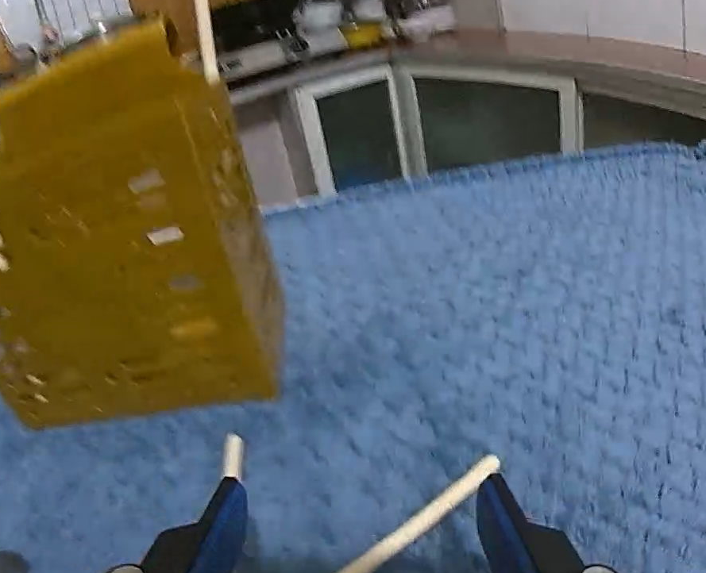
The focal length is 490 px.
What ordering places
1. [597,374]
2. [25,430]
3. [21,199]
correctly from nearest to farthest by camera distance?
[21,199] → [597,374] → [25,430]

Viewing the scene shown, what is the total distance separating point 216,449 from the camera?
186 millimetres

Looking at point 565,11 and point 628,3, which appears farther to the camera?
point 565,11

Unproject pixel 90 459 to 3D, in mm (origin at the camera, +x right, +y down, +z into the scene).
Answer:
(-122, 76, 191)

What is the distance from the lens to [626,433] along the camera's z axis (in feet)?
0.51

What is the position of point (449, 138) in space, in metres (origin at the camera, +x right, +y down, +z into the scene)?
(0.249, -0.394, 1.233)

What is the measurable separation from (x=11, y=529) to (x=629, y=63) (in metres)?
1.07

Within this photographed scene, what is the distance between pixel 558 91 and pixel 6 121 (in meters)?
0.95

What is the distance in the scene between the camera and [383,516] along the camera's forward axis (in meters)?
0.15

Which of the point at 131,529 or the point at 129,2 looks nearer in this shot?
the point at 131,529

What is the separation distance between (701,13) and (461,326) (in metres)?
1.36

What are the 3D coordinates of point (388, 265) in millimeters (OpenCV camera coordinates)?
(20, -12, 281)

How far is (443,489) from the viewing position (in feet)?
0.50

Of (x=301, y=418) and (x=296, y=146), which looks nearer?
(x=301, y=418)

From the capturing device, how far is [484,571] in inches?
4.94

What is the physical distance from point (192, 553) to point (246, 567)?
74 mm

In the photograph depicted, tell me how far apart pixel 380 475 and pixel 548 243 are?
17.9 centimetres

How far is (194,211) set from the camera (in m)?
0.16

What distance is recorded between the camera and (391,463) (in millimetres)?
167

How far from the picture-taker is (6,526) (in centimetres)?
16.2

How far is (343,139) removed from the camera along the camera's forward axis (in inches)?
48.32

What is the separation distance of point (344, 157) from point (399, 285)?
1047 millimetres

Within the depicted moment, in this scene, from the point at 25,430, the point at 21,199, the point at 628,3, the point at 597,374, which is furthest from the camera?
the point at 628,3
